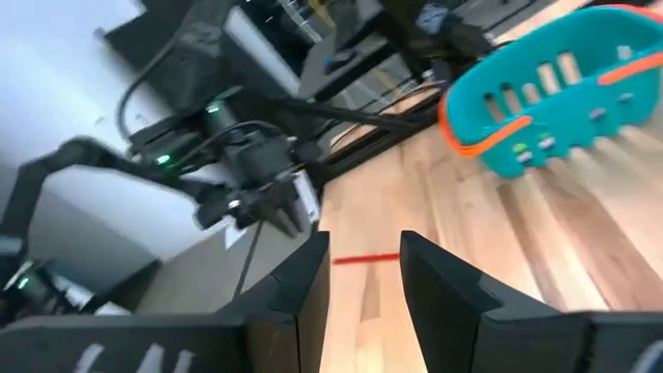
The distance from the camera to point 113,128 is 8.7 feet.
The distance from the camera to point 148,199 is 10.3 feet.
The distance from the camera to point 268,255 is 8.3 feet.
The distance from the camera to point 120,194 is 10.2 feet.
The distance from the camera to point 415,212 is 1.7 feet.
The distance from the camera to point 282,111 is 2.2 feet.
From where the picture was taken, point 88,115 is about 8.5 feet away.
